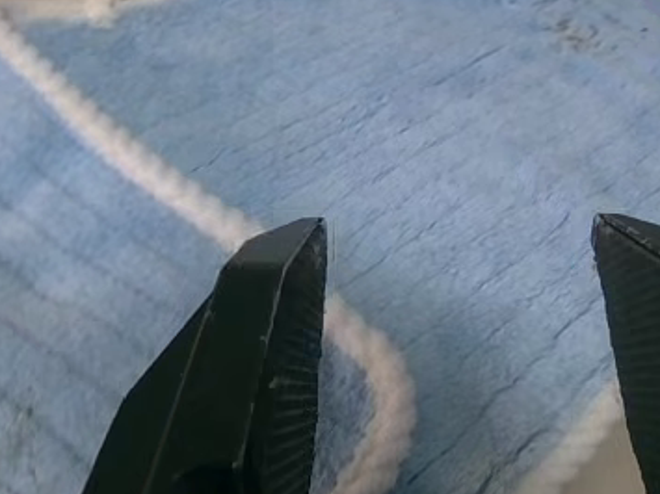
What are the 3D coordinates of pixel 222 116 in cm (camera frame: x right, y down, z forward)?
(-3.2, -3.9, 21.9)

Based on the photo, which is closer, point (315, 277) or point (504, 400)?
point (315, 277)

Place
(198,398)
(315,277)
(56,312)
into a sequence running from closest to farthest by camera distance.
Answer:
1. (198,398)
2. (315,277)
3. (56,312)

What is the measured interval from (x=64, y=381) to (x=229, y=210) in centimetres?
5.6

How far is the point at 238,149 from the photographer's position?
20.8cm

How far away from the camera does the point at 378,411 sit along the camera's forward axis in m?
0.16

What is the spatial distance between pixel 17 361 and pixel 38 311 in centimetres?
1.3

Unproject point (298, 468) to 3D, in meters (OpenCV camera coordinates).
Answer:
(-0.003, 0.024, 0.082)

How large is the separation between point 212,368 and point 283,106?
0.538 ft

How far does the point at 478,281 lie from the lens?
18.7 centimetres

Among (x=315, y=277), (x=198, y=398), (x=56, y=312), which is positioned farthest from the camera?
(x=56, y=312)

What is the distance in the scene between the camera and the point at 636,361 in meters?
0.09

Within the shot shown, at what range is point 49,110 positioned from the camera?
0.20 m

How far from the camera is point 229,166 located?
0.20 meters

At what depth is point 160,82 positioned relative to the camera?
0.23m

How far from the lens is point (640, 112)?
24.6 centimetres

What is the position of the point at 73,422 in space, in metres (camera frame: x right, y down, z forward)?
(-0.048, 0.033, 0.145)

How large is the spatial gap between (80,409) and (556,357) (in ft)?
0.34

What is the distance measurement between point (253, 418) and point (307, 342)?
0.088ft

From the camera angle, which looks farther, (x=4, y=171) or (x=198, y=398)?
(x=4, y=171)

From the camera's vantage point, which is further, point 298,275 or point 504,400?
point 504,400

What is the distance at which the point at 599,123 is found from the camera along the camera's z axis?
23.8 cm

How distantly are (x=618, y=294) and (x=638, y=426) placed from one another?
0.67 inches
